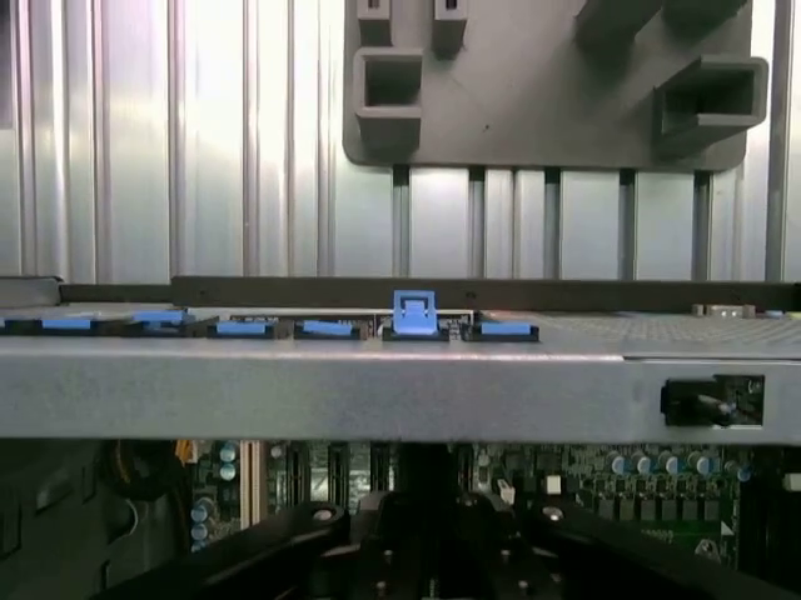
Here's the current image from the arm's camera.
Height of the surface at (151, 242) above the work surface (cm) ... 0
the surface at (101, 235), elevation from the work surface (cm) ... 0
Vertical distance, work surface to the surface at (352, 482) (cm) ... 2
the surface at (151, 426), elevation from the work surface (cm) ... 17
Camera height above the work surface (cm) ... 26
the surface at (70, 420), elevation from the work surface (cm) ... 17
